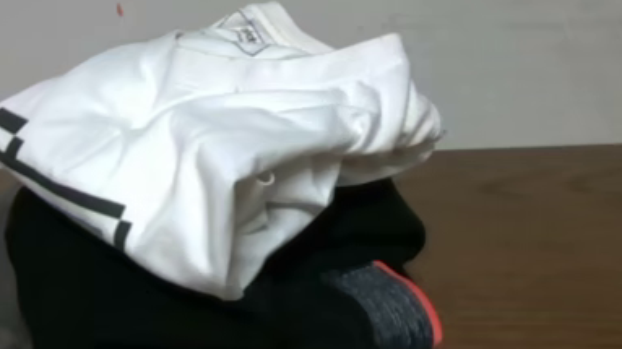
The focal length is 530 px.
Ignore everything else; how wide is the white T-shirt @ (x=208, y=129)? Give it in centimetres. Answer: roughly 18.2 centimetres
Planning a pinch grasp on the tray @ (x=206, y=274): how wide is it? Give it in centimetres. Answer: I can't tell, because I don't see any tray.
